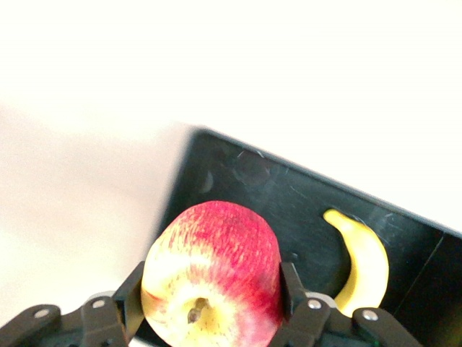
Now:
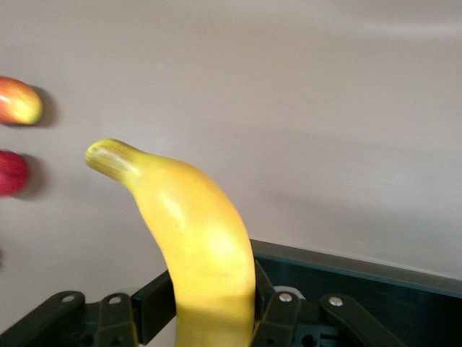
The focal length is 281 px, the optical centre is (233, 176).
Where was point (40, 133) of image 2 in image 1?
out of view
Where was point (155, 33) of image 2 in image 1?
out of view
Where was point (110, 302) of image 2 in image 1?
on the gripper
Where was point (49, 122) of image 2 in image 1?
out of view
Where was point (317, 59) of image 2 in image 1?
out of view
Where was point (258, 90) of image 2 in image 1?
out of view
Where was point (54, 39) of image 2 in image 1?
out of view
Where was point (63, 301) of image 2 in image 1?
on the gripper
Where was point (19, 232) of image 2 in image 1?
out of view
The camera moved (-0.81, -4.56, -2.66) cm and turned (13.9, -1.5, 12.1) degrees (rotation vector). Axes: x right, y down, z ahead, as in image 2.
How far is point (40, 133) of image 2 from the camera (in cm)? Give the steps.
Same point in image 1: out of view, so can't triangulate
Estimated depth ≈ 41.4 cm
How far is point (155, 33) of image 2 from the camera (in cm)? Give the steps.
Same point in image 1: out of view, so can't triangulate
Estimated depth ≈ 39.4 cm
